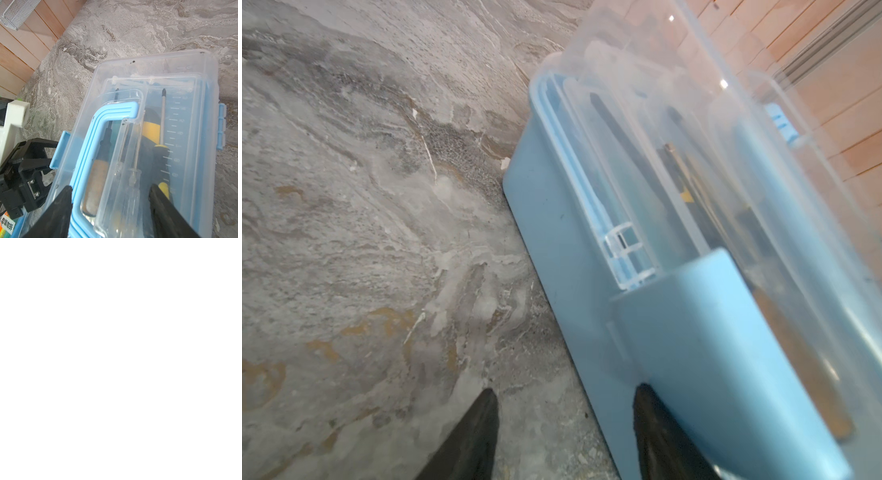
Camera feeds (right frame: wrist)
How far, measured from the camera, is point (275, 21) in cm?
15.7

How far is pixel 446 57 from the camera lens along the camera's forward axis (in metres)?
0.213

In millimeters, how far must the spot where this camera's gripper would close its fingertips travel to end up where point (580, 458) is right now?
72

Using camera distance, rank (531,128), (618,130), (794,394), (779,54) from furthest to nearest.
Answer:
(779,54) > (531,128) > (618,130) > (794,394)

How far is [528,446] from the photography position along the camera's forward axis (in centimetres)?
13.0

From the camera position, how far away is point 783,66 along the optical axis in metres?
0.635

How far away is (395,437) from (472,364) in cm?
3.8

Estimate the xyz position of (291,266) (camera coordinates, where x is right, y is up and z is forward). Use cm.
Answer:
(-11.4, -1.0, 11.6)

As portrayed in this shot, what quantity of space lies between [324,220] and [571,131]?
121 millimetres

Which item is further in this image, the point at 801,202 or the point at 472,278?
the point at 472,278

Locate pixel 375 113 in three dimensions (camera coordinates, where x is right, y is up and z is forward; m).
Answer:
(-0.111, 0.070, 0.163)

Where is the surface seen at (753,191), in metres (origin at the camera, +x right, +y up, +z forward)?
(0.060, 0.014, 0.083)

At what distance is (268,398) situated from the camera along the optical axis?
0.097 m

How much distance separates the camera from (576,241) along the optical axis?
131mm

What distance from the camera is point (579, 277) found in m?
0.137

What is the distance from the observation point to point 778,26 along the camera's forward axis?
1.826 feet

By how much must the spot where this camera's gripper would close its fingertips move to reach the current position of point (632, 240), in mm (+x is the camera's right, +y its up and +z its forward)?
(27, 53, 14)

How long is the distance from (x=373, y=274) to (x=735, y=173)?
15.5 cm

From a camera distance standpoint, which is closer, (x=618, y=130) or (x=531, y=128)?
(x=618, y=130)

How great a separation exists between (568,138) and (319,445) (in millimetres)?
146

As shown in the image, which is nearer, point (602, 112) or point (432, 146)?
point (602, 112)

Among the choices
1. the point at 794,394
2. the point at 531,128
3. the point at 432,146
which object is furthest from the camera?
the point at 432,146

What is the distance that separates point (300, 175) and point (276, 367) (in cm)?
8.2

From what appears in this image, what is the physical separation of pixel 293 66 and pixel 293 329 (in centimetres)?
13.5

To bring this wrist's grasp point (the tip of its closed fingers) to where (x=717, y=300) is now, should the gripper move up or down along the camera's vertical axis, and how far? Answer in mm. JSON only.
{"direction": "up", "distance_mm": 39}

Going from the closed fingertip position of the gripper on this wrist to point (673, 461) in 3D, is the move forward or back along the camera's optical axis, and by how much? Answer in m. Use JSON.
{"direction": "back", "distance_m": 0.032}

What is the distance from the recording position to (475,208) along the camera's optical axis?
0.557 ft
